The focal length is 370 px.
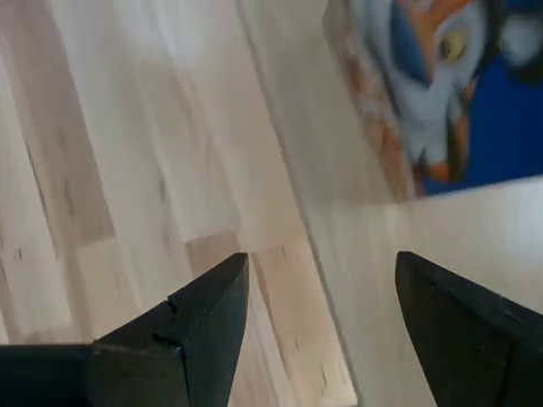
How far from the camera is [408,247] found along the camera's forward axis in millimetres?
127

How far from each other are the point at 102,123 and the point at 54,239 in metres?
0.090

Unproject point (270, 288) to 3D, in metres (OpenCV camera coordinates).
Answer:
(0.000, 0.063, 0.270)

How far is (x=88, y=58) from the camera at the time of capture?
0.280m

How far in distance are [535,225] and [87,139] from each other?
0.279 metres

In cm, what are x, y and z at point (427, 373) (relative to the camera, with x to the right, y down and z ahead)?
(3.7, 4.1, 8.5)

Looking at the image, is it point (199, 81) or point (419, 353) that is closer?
point (419, 353)

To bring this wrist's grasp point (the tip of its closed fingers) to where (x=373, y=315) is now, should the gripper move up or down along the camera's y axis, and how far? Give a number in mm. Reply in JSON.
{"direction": "down", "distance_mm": 21}

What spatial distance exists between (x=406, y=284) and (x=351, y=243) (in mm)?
34

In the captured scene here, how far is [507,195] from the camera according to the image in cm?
12.9

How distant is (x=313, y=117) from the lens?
130 millimetres

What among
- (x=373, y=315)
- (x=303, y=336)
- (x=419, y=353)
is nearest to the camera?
(x=419, y=353)

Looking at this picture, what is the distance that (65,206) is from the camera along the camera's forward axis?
27.1 centimetres

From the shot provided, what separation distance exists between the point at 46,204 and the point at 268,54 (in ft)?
0.717

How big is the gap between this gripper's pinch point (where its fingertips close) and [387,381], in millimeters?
51

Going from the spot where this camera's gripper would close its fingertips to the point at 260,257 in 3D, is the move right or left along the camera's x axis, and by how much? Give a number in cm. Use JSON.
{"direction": "left", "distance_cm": 2.4}

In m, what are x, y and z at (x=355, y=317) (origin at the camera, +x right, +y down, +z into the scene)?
(0.029, 0.039, 0.125)

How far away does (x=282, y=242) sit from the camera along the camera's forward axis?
27.3 centimetres

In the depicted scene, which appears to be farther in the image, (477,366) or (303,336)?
(303,336)

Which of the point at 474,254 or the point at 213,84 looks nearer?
the point at 474,254

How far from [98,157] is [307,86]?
200mm

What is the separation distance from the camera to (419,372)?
124 millimetres

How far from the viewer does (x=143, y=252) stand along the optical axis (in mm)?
270

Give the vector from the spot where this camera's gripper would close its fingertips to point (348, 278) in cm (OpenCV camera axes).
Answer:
(1.0, 0.8, 1.7)

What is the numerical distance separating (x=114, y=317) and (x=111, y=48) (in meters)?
0.199

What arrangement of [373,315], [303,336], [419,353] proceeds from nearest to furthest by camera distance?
[419,353], [373,315], [303,336]

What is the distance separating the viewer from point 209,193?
0.274 metres
